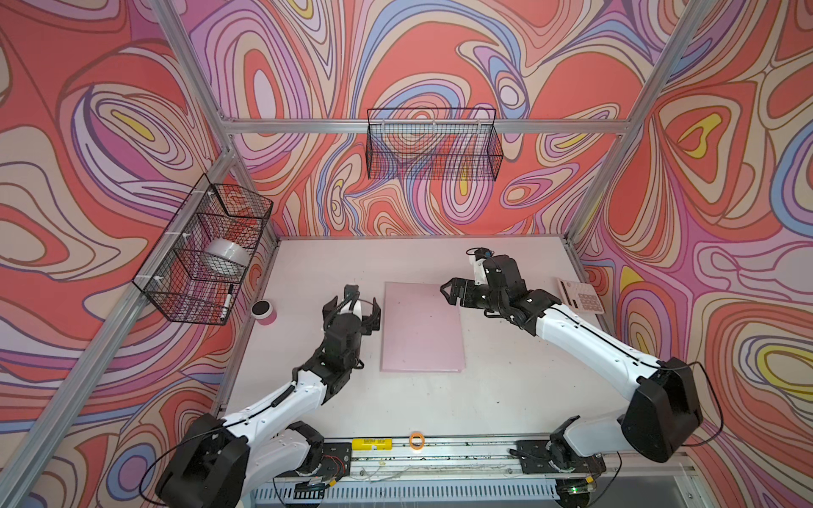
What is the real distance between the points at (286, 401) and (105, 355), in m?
0.338
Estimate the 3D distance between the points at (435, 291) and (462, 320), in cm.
14.0
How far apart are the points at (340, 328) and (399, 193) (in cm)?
65.5
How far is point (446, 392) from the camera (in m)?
0.856
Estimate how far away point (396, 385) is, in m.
0.869
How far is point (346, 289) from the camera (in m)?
0.699
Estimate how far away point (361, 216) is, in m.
1.200
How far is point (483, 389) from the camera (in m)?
0.864
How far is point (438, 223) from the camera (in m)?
1.241
